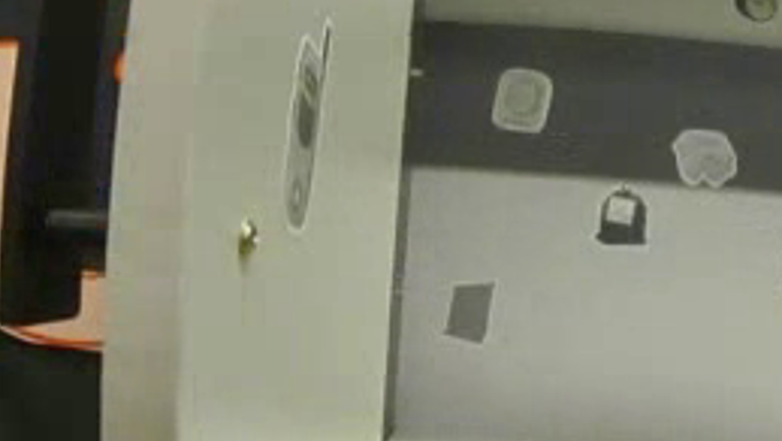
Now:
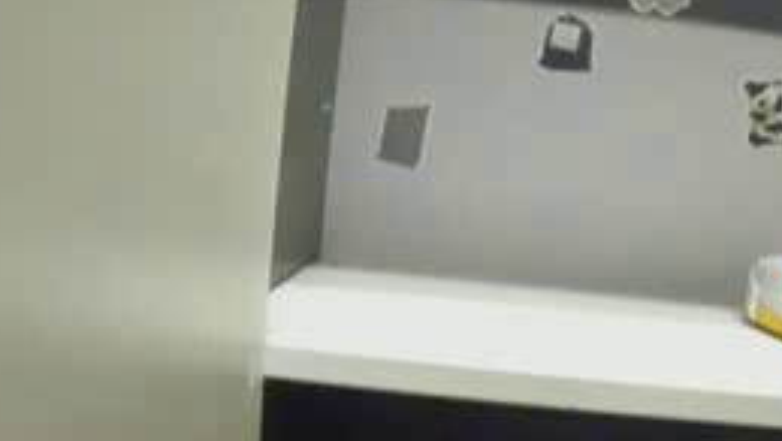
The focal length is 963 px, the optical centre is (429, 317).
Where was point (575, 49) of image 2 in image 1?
[629, 223]
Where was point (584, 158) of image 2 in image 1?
[642, 329]
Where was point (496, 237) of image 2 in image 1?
[561, 399]
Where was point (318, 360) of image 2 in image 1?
out of view
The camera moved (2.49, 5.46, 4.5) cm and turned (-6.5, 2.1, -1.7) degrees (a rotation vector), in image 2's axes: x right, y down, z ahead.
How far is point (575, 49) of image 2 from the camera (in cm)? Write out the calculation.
Match in image 1: (629, 223)
Lens distortion: too large to triangulate
Depth by eye ≈ 64.7 cm
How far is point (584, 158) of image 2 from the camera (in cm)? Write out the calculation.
Match in image 1: (642, 329)
Lens distortion: too large to triangulate
Depth by eye ≈ 66.3 cm
